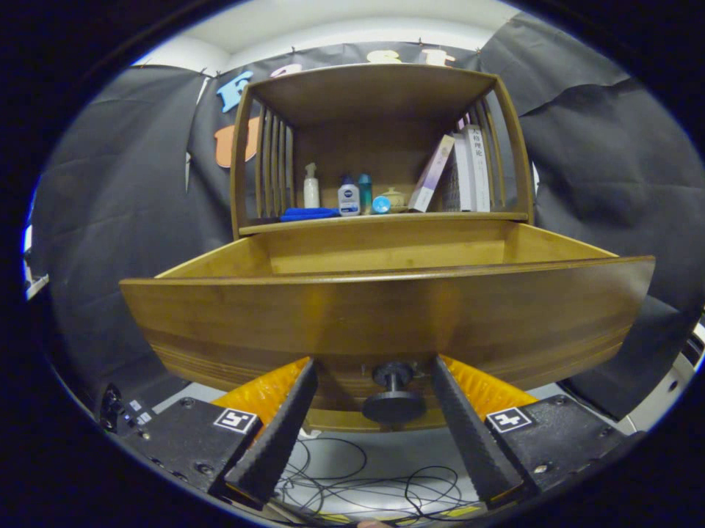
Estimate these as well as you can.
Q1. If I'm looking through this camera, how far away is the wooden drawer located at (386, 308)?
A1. Relative to the camera, the wooden drawer located at (386, 308) sits at a depth of 13.3 centimetres.

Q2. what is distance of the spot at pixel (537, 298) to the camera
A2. Looking through the camera, the spot at pixel (537, 298) is about 12.0 centimetres away.

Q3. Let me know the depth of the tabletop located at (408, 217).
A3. The camera is separated from the tabletop located at (408, 217) by 36.9 centimetres.

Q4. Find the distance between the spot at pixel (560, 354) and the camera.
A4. The z-distance from the camera to the spot at pixel (560, 354) is 13.3 centimetres.

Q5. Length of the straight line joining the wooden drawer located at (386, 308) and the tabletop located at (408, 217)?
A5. As the crow flies, the wooden drawer located at (386, 308) to the tabletop located at (408, 217) is 27.3 centimetres.

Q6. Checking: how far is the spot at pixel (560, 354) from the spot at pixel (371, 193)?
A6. Straight-line distance, the spot at pixel (560, 354) to the spot at pixel (371, 193): 64.4 centimetres.

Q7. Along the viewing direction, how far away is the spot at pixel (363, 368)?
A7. Seen from the camera, the spot at pixel (363, 368) lies at a depth of 15.0 centimetres.

